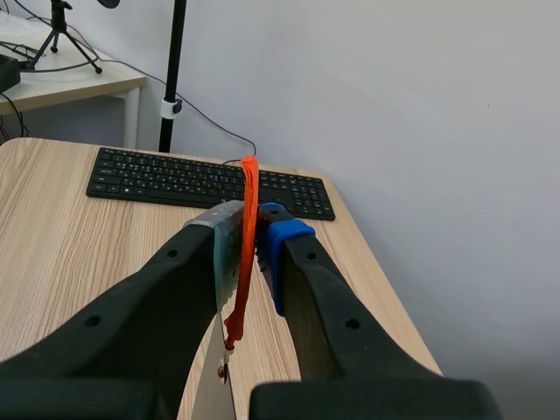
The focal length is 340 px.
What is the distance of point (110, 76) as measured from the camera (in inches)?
32.14

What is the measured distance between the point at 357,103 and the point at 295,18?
0.659 ft

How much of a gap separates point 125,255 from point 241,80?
479mm

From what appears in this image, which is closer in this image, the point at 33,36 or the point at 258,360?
the point at 258,360

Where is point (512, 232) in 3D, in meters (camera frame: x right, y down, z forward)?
(0.428, 0.046, 0.638)

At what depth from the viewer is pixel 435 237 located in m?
0.71

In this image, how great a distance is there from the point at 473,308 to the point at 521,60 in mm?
499

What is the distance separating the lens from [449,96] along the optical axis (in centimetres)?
59.3

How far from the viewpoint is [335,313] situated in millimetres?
68

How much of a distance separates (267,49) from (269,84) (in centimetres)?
7.0

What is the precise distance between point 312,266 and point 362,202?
0.69 meters

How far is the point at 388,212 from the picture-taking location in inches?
28.97

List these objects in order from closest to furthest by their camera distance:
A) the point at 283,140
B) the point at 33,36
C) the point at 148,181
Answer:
the point at 148,181, the point at 283,140, the point at 33,36

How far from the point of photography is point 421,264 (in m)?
0.75

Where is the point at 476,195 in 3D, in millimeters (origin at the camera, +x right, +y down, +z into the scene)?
(360, -23, 640)

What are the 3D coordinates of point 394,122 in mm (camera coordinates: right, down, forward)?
(208, -164, 653)

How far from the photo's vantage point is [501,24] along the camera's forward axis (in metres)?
0.52

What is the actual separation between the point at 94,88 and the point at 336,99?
21.42 inches

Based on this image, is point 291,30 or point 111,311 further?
point 291,30

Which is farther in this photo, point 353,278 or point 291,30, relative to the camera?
point 291,30

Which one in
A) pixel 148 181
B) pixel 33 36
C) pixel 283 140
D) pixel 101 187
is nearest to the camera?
pixel 101 187

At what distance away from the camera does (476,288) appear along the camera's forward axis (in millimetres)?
718

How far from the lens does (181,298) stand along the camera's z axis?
84 mm
